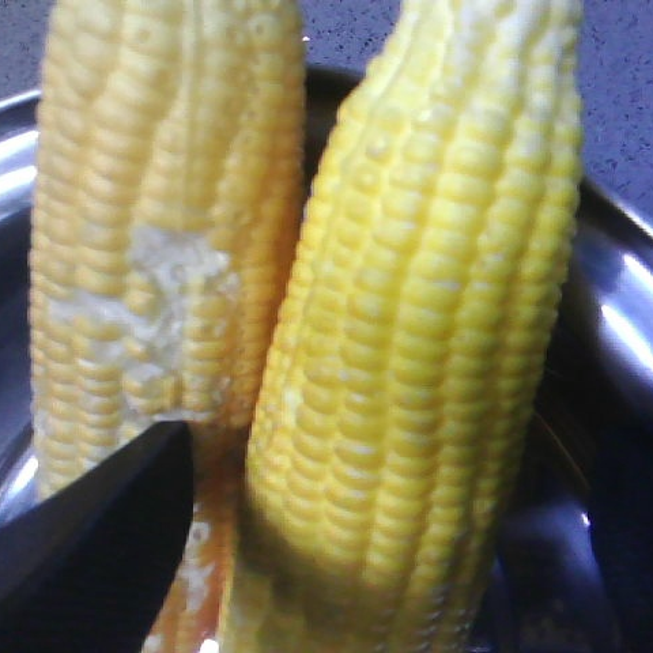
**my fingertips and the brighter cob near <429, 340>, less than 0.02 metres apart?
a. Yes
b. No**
b

